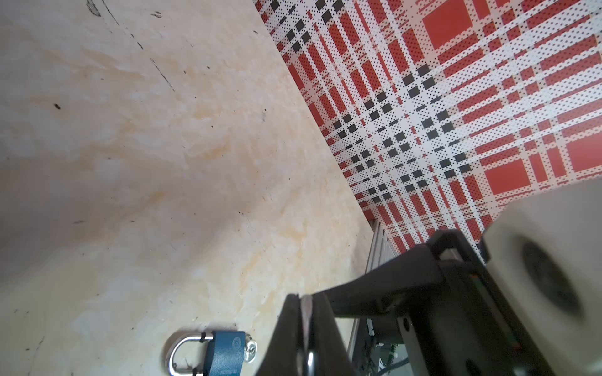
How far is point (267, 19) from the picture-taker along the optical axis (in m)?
0.577

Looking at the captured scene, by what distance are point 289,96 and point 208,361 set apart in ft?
1.523

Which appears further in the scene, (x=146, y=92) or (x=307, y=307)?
(x=146, y=92)

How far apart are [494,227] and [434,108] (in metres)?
0.539

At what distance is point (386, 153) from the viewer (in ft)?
1.956

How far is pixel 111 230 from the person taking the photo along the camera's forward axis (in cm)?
18.0

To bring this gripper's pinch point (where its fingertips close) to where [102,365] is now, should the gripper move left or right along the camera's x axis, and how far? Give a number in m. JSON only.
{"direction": "left", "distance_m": 0.146}

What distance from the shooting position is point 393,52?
1.632 feet

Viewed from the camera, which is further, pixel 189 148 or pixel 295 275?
pixel 295 275

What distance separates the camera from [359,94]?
1.845 feet

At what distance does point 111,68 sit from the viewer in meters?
0.221

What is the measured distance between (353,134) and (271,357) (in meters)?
0.600

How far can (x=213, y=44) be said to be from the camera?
0.354m

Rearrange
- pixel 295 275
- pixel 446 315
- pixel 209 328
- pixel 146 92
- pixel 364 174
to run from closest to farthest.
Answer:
1. pixel 446 315
2. pixel 209 328
3. pixel 146 92
4. pixel 295 275
5. pixel 364 174

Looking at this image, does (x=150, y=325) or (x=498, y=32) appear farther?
(x=498, y=32)

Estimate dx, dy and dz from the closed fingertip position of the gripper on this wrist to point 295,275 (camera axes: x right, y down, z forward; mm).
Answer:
(-15, 79, 232)

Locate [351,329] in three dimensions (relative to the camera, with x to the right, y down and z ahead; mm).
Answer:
(85, 251, 397)

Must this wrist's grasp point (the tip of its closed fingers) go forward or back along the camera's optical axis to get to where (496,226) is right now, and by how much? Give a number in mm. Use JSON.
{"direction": "back", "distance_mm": 25}

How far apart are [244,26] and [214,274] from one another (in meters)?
0.460

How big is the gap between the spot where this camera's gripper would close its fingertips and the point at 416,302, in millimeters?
68

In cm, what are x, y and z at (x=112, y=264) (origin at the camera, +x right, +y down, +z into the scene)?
(-15.9, 6.0, 17.3)

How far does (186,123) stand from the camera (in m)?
0.267

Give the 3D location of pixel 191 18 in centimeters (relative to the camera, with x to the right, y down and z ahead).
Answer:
(-18.1, -24.8, 33.4)

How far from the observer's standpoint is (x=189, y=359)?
0.634 feet

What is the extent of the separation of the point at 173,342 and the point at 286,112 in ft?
1.324

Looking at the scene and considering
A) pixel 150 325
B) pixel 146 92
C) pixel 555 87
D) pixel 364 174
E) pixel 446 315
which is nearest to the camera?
pixel 446 315

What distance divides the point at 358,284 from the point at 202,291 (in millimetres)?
179
